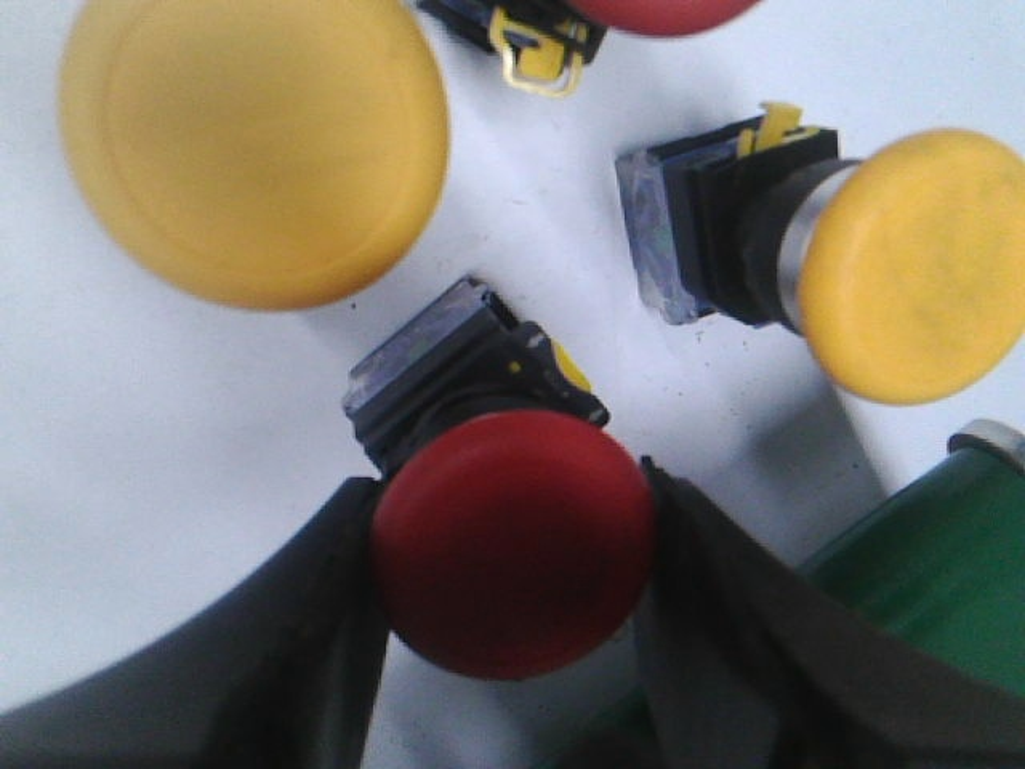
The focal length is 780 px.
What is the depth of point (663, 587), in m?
0.110
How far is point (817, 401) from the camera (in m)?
0.201
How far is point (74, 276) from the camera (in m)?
0.148
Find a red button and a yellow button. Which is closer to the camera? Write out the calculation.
Red button: at (514, 535), depth ≈ 10.3 cm
Yellow button: at (258, 143), depth ≈ 7.9 cm
Depths: 7.9 < 10.3
Closer to the camera: yellow button
